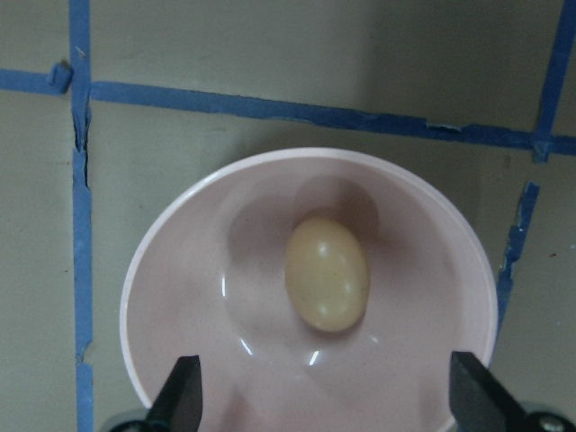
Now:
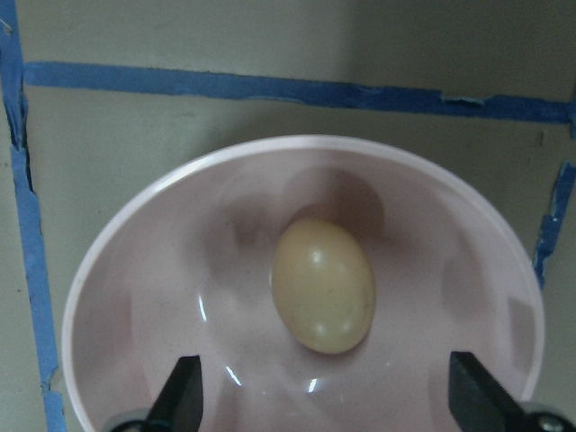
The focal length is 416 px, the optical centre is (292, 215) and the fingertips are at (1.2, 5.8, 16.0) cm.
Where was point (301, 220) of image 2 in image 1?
[310, 219]
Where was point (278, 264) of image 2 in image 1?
[290, 254]
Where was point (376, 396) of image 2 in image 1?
[367, 372]
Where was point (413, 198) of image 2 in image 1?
[401, 206]
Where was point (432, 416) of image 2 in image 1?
[414, 391]
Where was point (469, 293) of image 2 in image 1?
[444, 287]
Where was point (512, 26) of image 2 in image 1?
[487, 66]
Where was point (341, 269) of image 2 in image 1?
[342, 260]
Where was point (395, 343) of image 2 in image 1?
[384, 326]
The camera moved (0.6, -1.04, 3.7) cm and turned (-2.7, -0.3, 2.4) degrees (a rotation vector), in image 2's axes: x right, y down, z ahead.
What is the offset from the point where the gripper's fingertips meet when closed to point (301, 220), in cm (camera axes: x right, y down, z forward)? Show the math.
Match in image 1: (310, 219)
Lens distortion: small
With the camera's turn undone = (310, 219) rotated by (2.7, 0.3, -2.4) degrees = (312, 199)
Parallax in y = 199 - 220 = -21 px
Pixels from centre = 199 - 215 = -16 px
Depth = (focal length · move down - pixels from centre · move ahead) / parallax = (416 · (-1.04) - (-16) · 3.7) / (-21) = (-432.64 - (-59.2)) / (-21) = -373.44 / (-21) = 17.8 cm
Right of the camera = (x - centre x) · depth / focal length = (301 - 292) · 17.8 / 416 = 0.4 cm
Down from the camera = (y - centre y) · depth / focal length = (220 - 215) · 17.8 / 416 = 0.2 cm
Offset = (right, down, depth) - fingertips = (0.4, 0.2, 17.8) - (1.2, 5.8, 16.0) = (-0.8, -5.6, 1.8) cm
Would closing now pinch that exact spot? no
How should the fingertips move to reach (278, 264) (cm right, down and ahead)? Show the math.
Match in image 1: (290, 254)
Lens distortion: small
With the camera's turn undone = (290, 254) rotated by (2.7, 0.3, -2.4) degrees = (293, 234)
Parallax in y = 234 - 264 = -30 px
Pixels from centre = 234 - 215 = 19 px
Depth = (focal length · move down - pixels from centre · move ahead) / parallax = (416 · (-1.04) - 19 · 3.7) / (-30) = (-432.64 - 70.3) / (-30) = -502.94 / (-30) = 16.8 cm
Right of the camera = (x - centre x) · depth / focal length = (278 - 292) · 16.8 / 416 = -0.6 cm
Down from the camera = (y - centre y) · depth / focal length = (264 - 215) · 16.8 / 416 = 2.0 cm
Offset = (right, down, depth) - fingertips = (-0.6, 2.0, 16.8) - (1.2, 5.8, 16.0) = (-1.8, -3.8, 0.8) cm
Would closing now pinch that exact spot? no
